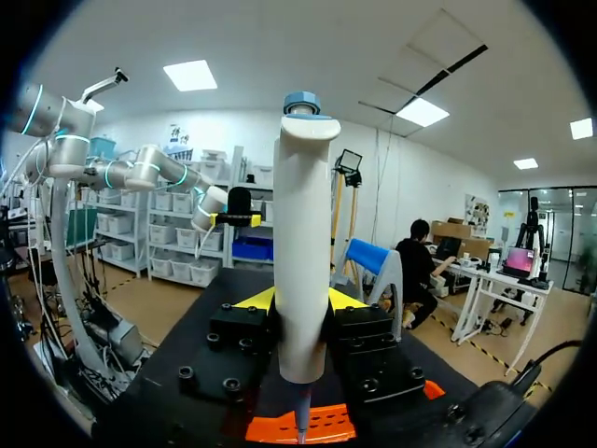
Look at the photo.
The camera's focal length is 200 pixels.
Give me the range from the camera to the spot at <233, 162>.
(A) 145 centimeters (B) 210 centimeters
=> (B) 210 centimeters
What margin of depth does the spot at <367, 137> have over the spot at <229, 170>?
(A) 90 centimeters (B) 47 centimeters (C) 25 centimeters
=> (B) 47 centimeters
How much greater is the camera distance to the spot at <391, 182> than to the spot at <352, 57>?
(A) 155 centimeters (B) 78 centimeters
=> (A) 155 centimeters
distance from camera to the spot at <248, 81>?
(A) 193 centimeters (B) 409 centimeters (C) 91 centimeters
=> (A) 193 centimeters
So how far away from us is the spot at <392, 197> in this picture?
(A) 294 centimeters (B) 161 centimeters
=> (A) 294 centimeters
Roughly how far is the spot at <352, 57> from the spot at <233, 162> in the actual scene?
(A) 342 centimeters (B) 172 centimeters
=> (B) 172 centimeters
